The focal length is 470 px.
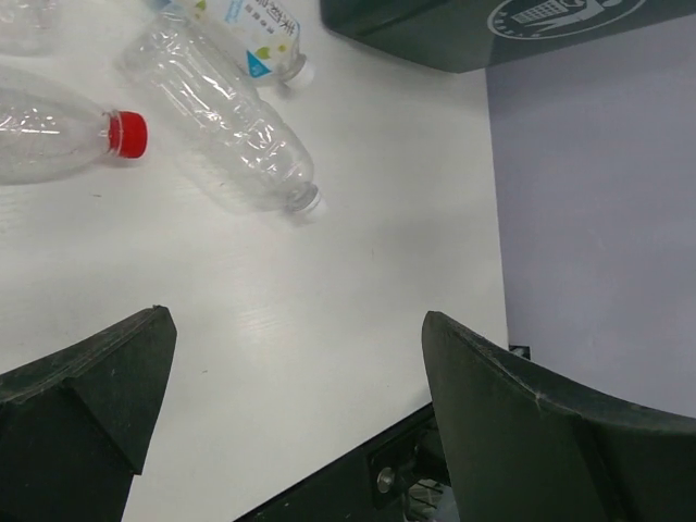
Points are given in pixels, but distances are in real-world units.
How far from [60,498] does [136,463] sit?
1.42 inches

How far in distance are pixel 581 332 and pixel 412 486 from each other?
372 mm

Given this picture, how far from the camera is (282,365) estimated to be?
460 mm

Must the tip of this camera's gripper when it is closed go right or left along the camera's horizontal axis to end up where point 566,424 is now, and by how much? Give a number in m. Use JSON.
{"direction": "right", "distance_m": 0.047}

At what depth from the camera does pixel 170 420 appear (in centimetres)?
37.8

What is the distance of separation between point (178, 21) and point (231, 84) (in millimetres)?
57

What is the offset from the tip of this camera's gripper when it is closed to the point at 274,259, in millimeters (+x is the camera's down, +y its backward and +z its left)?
(-20, -305, 55)

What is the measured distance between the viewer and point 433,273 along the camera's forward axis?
0.64 metres

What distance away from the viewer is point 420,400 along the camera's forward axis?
2.042 ft

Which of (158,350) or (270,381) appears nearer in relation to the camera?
(158,350)

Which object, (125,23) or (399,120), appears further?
(399,120)

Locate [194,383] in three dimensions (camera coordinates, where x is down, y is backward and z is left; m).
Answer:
(0.105, -0.393, 0.132)

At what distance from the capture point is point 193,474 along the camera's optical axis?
1.285 feet

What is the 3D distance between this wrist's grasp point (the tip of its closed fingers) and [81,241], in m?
0.26

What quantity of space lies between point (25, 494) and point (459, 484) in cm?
9.0

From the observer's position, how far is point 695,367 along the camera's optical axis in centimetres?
67.6

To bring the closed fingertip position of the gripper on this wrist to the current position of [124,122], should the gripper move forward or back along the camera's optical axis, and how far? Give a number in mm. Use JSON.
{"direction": "forward", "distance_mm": 161}

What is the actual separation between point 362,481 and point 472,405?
0.49m

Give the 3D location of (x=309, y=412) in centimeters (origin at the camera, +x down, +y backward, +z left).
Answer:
(15.8, -48.6, 4.1)

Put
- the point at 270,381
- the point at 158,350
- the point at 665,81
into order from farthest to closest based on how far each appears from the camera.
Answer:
the point at 665,81 > the point at 270,381 > the point at 158,350

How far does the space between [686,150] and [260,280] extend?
0.57 meters

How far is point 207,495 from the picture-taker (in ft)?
1.32

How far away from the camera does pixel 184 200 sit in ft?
1.27

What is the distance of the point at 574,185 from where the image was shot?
0.73 meters

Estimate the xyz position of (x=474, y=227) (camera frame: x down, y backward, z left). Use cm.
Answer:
(-4.9, -71.4, -18.5)

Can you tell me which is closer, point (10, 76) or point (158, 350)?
point (158, 350)

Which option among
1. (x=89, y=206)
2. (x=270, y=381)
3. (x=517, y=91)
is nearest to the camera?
(x=89, y=206)
